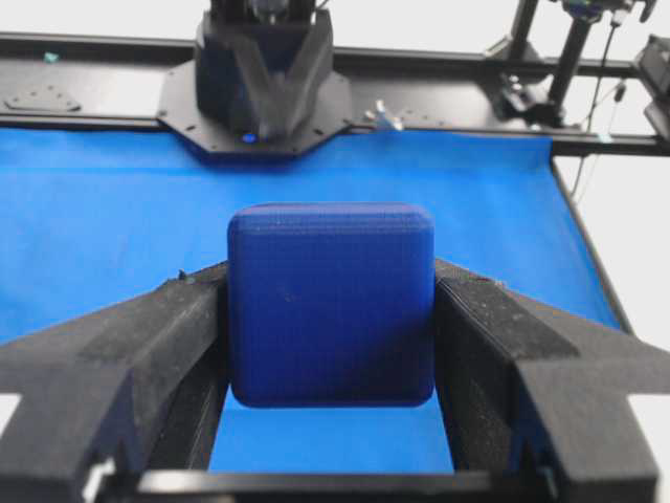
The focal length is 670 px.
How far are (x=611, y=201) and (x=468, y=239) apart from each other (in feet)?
0.571

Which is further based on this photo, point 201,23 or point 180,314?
point 201,23

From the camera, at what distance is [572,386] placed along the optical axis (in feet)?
0.292

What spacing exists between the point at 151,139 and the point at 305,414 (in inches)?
13.66

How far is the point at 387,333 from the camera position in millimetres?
150

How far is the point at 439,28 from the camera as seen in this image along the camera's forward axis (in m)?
0.922

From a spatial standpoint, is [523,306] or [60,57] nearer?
[523,306]

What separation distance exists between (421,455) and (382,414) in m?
0.041

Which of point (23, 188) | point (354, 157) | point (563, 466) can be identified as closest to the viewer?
point (563, 466)

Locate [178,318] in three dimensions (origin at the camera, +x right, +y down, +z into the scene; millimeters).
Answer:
(-25, 12, 115)

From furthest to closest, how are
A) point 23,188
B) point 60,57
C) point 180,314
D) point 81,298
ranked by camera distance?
point 60,57 > point 23,188 > point 81,298 > point 180,314

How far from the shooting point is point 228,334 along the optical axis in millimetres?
152

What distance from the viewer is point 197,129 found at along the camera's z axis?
0.668 m

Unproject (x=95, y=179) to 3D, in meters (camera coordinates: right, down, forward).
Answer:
(-0.220, -0.064, 0.641)

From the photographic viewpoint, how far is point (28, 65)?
78.1cm

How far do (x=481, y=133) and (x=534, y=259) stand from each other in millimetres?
175

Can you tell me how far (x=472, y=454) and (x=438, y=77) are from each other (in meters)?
0.755

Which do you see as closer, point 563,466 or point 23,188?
point 563,466

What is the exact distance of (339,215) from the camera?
0.488 feet

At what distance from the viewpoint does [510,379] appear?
100 mm

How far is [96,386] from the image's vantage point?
0.091m

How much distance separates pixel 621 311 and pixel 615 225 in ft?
0.393

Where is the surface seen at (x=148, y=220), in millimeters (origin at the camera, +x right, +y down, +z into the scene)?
(-161, -24, 608)
